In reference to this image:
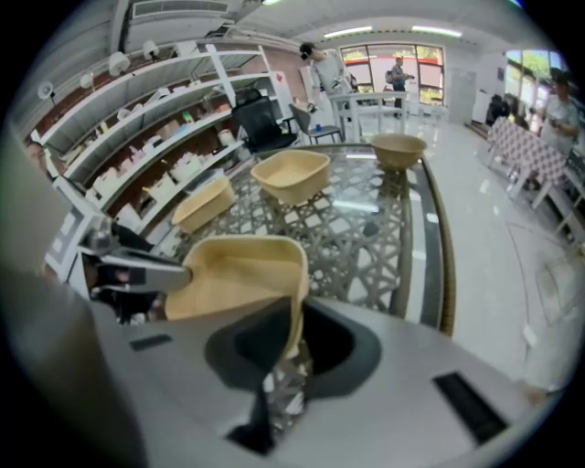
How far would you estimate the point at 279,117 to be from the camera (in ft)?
6.806

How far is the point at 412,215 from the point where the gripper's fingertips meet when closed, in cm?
19.7

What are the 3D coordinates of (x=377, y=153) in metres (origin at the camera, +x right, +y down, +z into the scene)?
(0.153, -0.147, 0.220)

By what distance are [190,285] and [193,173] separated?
1.520 metres

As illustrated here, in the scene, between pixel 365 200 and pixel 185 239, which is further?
pixel 185 239

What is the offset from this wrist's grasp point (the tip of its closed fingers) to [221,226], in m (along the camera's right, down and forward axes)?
(-0.160, -0.062, 0.174)

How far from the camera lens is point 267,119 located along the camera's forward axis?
4.777ft

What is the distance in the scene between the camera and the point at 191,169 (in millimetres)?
1122

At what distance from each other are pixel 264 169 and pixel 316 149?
0.199 metres

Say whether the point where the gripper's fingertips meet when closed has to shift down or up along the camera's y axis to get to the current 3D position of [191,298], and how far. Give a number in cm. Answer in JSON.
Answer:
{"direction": "down", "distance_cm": 3.7}

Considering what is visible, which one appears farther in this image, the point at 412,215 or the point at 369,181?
the point at 369,181

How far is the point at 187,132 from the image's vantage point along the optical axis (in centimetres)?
98.6

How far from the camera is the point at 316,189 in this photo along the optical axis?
24.7 cm

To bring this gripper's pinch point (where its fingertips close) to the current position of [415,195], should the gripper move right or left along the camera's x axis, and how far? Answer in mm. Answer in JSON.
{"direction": "right", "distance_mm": 202}

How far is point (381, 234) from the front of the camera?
0.165 m

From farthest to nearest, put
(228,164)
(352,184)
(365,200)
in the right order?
(228,164) → (352,184) → (365,200)

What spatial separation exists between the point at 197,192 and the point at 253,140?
1.598m

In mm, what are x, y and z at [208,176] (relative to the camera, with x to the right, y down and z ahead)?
(-968, -584, 1296)

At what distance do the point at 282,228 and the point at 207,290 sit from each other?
0.147 metres

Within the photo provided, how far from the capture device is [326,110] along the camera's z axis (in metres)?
3.425

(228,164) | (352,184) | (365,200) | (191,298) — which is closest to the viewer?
(191,298)

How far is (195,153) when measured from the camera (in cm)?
157.0

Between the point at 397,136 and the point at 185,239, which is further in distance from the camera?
the point at 185,239

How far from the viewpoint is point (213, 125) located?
164.3 centimetres

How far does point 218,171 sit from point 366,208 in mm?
1588

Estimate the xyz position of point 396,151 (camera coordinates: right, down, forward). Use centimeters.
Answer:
(16.4, -13.1, 18.0)

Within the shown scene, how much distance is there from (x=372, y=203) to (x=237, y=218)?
0.265m
